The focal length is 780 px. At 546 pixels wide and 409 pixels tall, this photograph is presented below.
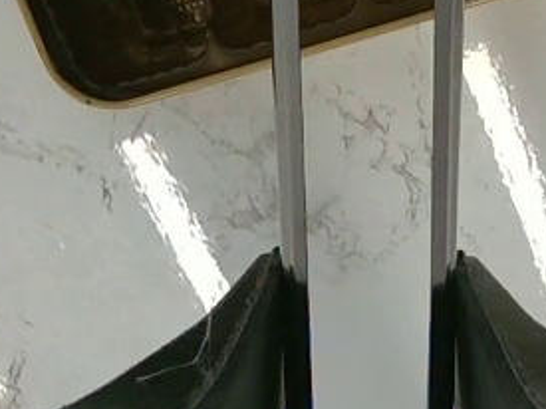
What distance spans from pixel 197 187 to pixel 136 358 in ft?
0.25

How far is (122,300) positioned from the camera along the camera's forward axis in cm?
30.7

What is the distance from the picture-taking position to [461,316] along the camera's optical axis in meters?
0.12

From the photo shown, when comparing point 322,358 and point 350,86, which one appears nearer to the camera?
point 350,86

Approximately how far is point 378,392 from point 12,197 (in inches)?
6.12

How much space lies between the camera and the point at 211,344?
4.00 inches

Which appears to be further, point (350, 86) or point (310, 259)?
point (310, 259)

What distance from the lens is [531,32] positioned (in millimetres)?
250

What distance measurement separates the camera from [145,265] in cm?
30.0

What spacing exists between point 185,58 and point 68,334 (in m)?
0.14

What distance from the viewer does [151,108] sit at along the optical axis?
0.28 meters

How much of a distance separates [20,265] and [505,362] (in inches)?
9.79

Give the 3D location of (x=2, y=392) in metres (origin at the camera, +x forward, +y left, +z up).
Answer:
(0.328, 0.106, -0.074)

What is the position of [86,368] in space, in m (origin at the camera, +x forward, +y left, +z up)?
(0.319, 0.071, -0.064)

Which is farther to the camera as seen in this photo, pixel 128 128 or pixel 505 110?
pixel 128 128

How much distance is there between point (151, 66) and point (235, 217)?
0.07 meters

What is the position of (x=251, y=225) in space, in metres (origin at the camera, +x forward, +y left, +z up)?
(0.289, 0.007, -0.007)

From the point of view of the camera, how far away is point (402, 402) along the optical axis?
304mm

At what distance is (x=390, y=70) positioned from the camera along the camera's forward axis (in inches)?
10.31

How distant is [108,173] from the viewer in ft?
0.95

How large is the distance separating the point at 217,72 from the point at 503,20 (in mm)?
103
